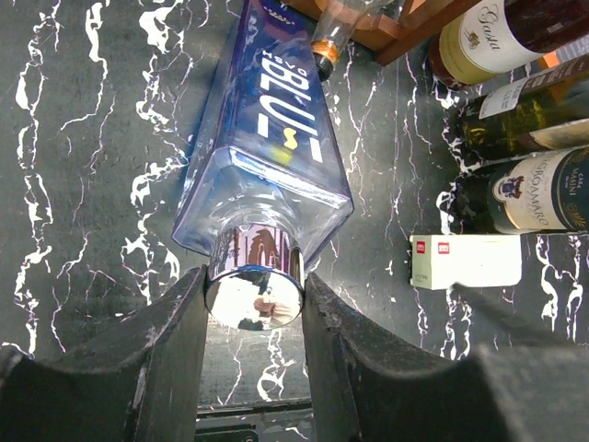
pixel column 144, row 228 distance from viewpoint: 13.9 inches
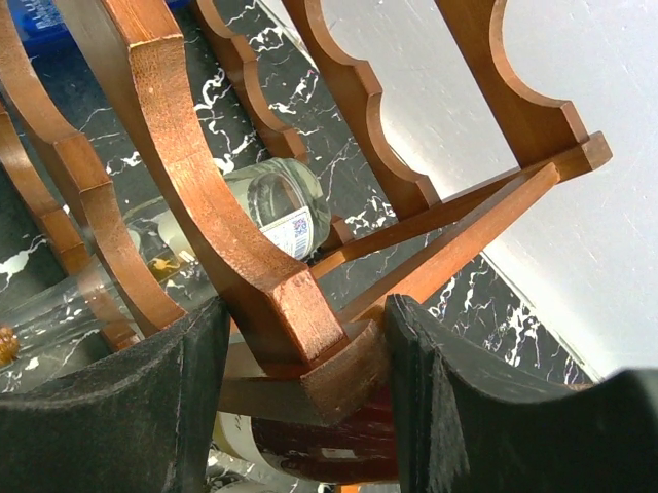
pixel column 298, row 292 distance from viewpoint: 4.6 inches
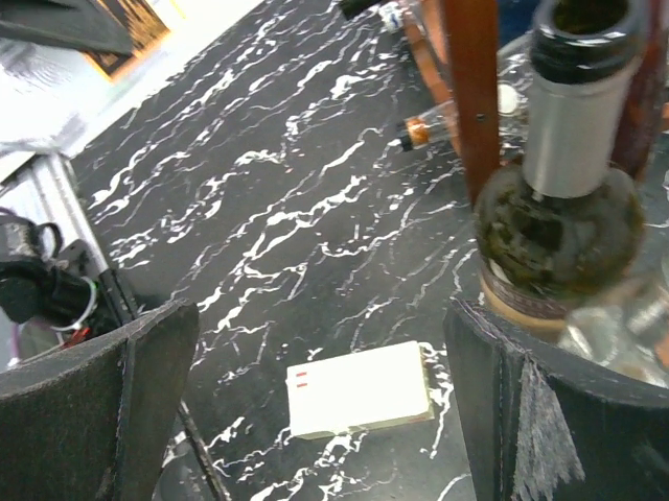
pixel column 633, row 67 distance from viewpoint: 4.7 inches
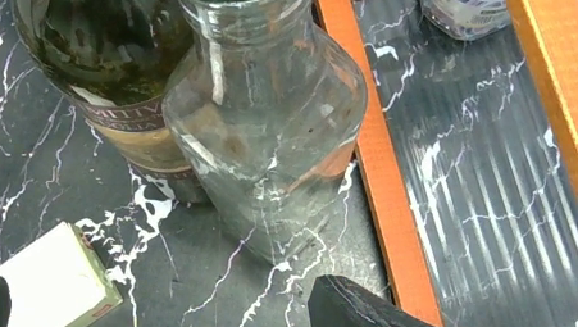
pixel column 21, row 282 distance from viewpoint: 12.2 inches
